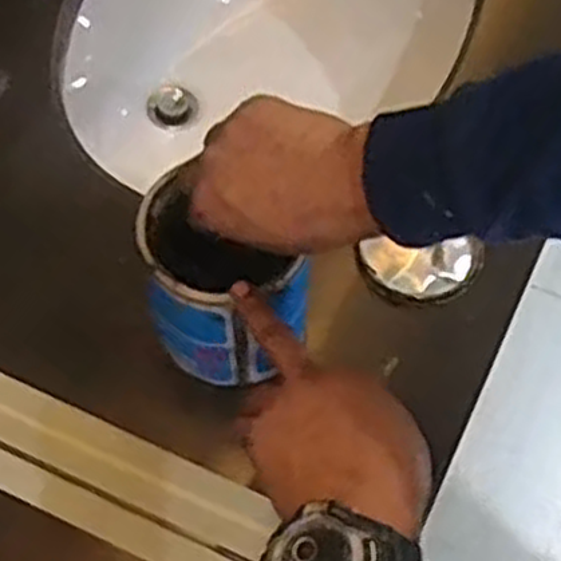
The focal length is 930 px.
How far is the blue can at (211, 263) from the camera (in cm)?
62.3
